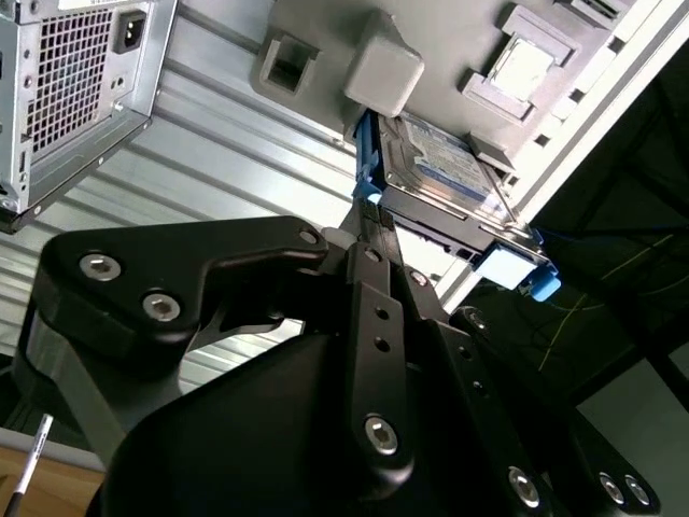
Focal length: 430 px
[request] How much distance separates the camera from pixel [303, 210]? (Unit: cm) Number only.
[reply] 39
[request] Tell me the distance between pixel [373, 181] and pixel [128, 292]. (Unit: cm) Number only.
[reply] 16
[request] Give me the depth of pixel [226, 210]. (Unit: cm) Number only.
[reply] 39
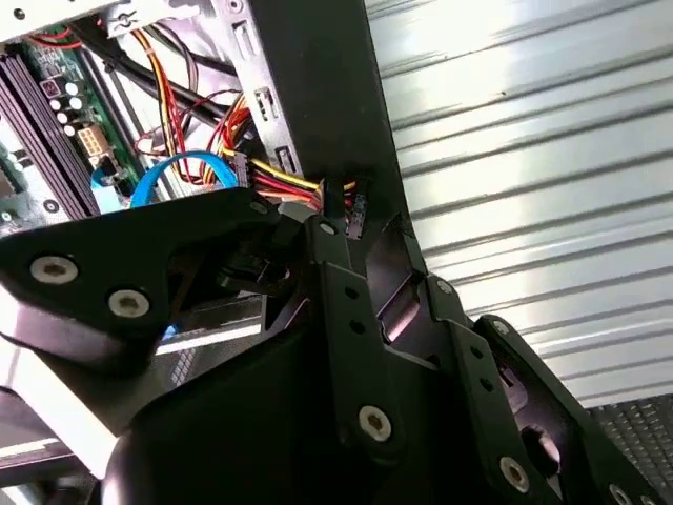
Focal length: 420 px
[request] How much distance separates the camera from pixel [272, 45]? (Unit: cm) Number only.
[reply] 14
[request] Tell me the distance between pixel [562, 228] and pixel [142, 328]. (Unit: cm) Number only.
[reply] 38
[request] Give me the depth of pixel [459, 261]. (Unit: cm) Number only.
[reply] 39
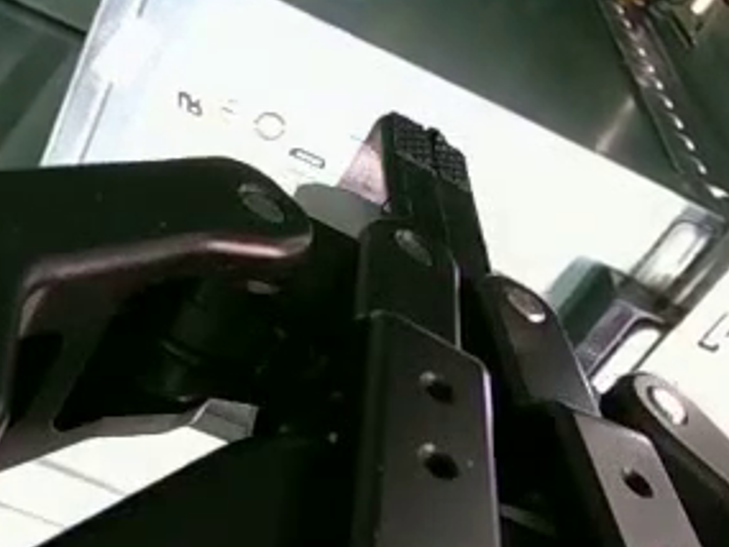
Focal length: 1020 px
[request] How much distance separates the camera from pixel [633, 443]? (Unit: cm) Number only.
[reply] 10
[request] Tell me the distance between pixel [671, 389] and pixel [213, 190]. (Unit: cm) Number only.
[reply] 6
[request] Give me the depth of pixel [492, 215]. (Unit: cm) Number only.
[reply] 22
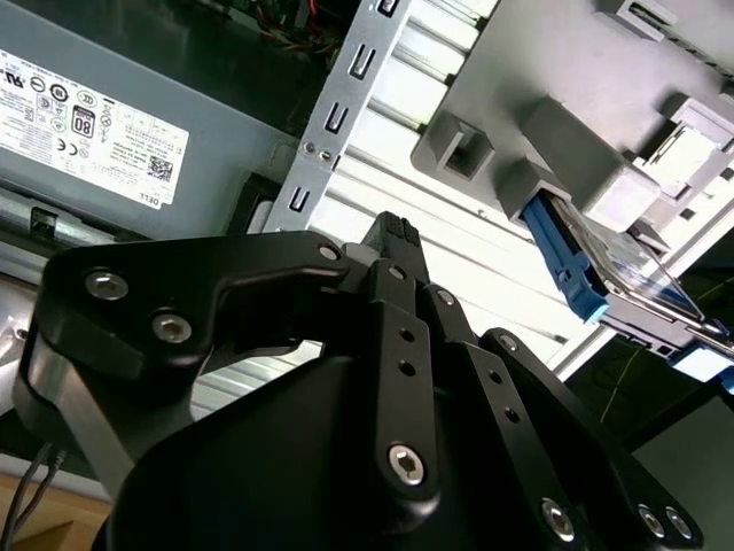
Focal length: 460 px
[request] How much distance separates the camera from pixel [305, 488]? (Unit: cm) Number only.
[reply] 6
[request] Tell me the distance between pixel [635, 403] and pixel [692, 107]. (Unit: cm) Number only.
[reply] 168
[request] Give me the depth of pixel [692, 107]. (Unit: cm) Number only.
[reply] 31
